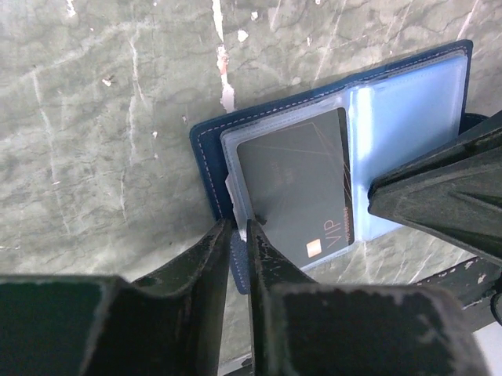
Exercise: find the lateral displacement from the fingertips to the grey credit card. Right: 2.0 centimetres
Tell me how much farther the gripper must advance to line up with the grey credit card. Roughly 2.2 centimetres
